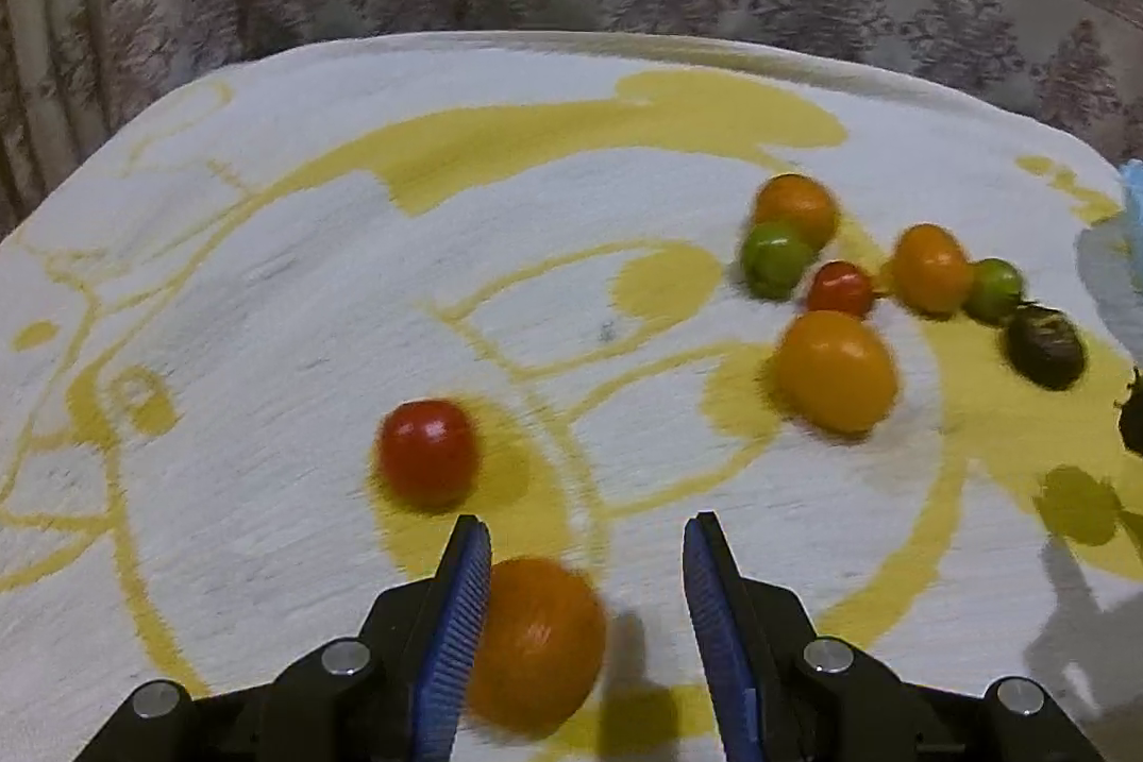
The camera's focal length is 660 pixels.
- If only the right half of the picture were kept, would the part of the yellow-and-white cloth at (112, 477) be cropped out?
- Yes
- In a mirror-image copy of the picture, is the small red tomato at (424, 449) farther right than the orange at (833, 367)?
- Yes
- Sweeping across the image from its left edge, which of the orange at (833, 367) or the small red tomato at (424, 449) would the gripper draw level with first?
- The small red tomato
